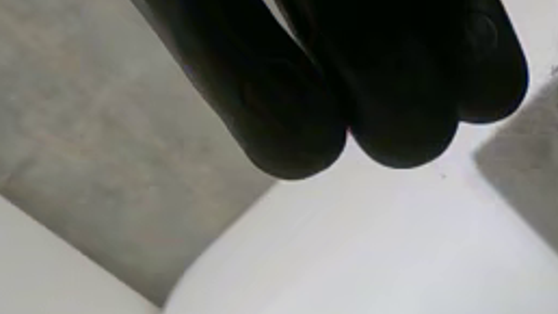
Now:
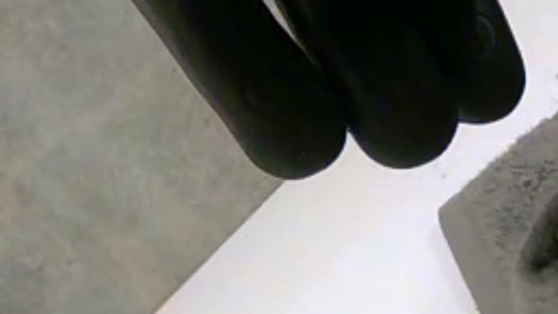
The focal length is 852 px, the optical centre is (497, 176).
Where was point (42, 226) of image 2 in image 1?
[123, 150]
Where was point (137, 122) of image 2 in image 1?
hidden
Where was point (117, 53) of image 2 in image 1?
out of view
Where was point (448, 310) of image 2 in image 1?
[518, 222]
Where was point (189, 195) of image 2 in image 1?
hidden
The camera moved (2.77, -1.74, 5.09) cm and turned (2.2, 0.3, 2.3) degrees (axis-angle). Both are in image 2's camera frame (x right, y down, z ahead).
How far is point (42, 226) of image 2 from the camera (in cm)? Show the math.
Same point in image 1: (123, 150)
Lens distortion: small
With the camera's turn undone = (123, 150) rotated by (-2.2, -0.3, -2.3) degrees = (118, 198)
Shift in x = 118 - 42 = 76 px
Pixels from centre = 118 - 497 = -379 px
Depth = (focal length * move right - pixels from centre * move ahead) / shift = (852 * 2.77 - (-379) * 5.09) / 76 = (2360.04 - (-1929.11)) / 76 = 4289.15 / 76 = 56.4 cm
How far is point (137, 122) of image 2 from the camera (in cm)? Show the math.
Same point in image 1: hidden, so can't triangulate
Depth: about 56.4 cm
